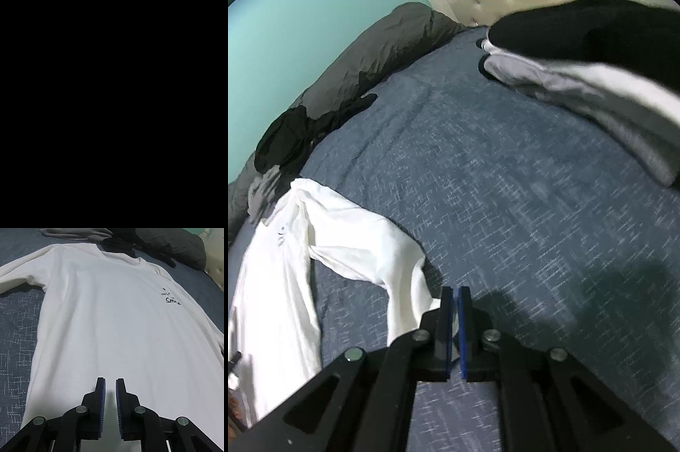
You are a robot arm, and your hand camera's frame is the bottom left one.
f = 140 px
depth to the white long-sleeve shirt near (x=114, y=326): 0.20 metres.
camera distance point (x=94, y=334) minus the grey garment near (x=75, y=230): -0.21 metres.
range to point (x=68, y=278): 0.22 metres.
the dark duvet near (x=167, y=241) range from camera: 0.73 metres.
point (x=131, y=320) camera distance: 0.22 metres.
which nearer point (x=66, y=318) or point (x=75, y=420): Point (x=75, y=420).
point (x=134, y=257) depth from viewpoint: 0.46 metres.
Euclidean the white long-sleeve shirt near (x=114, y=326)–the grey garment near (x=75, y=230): 0.45 metres.
